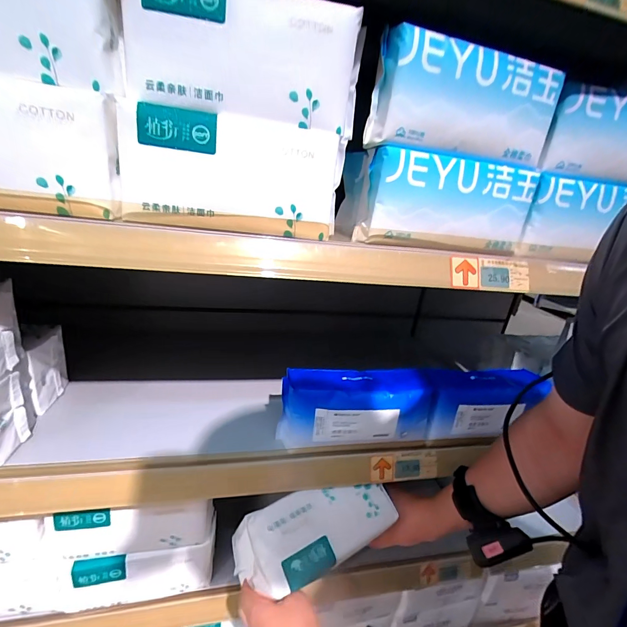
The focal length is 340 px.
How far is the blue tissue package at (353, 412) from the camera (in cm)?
49.2
